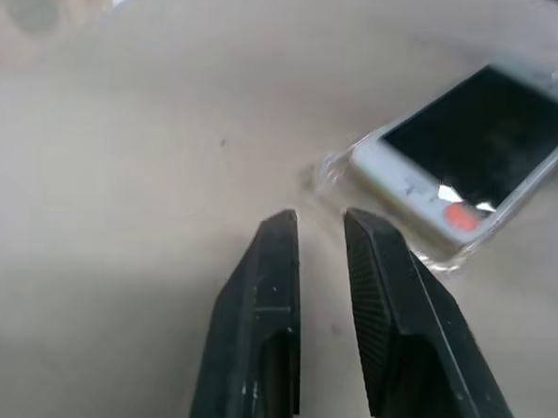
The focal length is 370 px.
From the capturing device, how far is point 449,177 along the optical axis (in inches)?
5.10

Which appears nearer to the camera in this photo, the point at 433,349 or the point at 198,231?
the point at 433,349

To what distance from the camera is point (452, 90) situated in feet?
0.534

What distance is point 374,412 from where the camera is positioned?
2.65 inches

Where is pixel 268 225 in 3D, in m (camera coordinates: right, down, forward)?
(-0.002, 0.004, 0.084)

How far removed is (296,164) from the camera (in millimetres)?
137

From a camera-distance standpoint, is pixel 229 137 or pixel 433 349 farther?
pixel 229 137

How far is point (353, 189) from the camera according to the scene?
132 millimetres

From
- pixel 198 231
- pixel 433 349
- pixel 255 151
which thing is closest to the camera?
pixel 433 349

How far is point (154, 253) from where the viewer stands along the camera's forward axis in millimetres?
106

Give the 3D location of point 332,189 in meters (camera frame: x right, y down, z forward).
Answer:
(0.019, -0.007, 0.131)

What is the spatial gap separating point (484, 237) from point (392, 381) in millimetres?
79

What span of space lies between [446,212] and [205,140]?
0.089m

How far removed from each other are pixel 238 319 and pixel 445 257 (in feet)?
0.267

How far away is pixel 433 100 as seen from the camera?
6.27 inches

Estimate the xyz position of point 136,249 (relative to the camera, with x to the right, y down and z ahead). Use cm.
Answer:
(-4.1, 1.2, 10.7)

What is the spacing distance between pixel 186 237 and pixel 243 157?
4.0 centimetres

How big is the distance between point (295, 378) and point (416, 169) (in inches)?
3.66

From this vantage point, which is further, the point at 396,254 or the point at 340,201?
the point at 340,201

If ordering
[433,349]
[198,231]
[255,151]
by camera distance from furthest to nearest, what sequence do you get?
[255,151] → [198,231] → [433,349]

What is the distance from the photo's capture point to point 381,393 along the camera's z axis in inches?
2.56

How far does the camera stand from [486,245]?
0.123 m

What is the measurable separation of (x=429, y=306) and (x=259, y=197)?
0.074 meters
